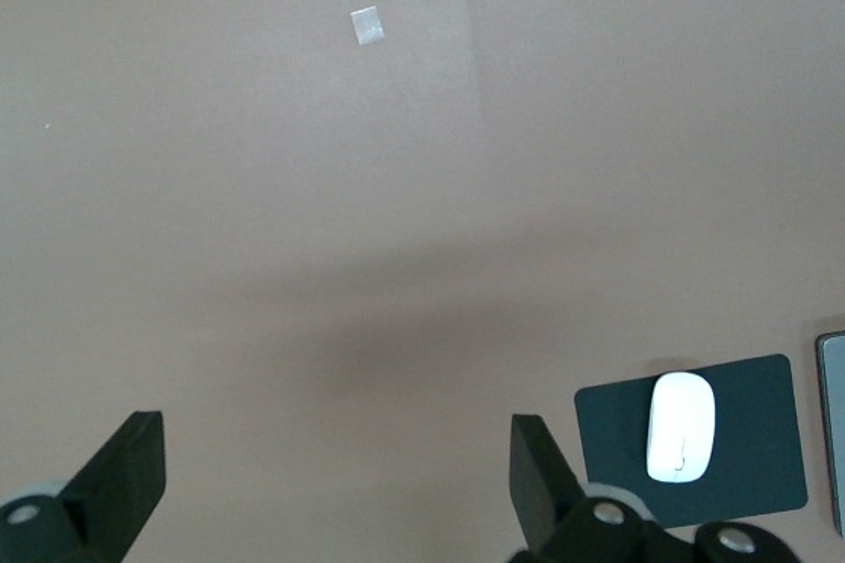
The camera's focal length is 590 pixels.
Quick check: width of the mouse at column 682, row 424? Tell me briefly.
59 mm
